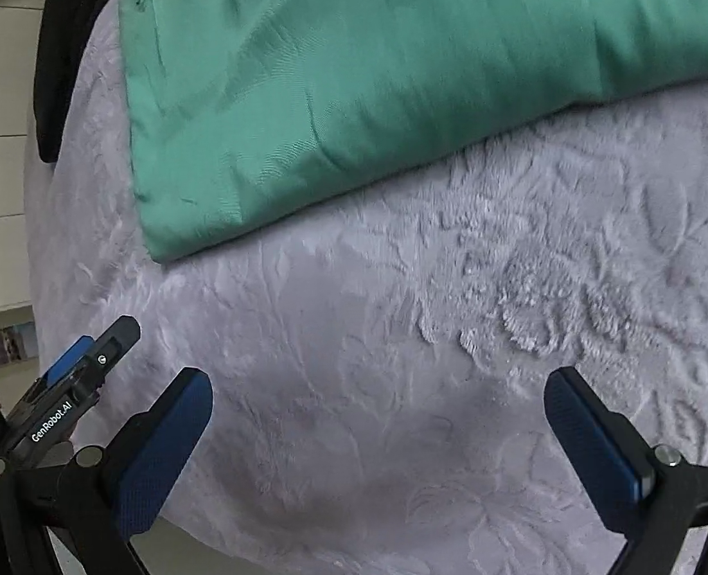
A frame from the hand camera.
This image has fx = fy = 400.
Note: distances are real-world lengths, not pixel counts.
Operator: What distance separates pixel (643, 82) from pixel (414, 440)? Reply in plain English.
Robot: The distance is about 179 millimetres.
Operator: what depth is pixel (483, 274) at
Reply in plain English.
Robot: Maybe 150 millimetres.
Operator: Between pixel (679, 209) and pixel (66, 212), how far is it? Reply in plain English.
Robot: It comes to 653 millimetres.
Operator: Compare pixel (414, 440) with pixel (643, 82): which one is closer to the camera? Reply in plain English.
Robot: The closer one is pixel (643, 82).
